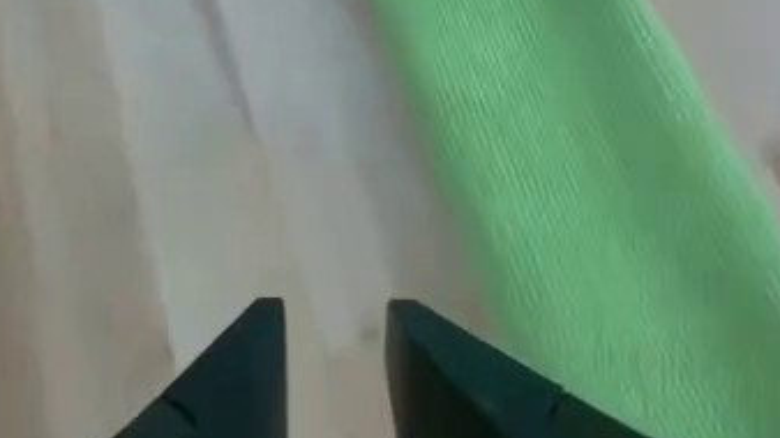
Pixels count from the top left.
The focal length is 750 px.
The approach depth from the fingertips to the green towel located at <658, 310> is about 75 mm.
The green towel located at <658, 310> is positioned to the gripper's right.
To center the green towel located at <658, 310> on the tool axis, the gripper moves 87 mm to the right and 39 mm down.
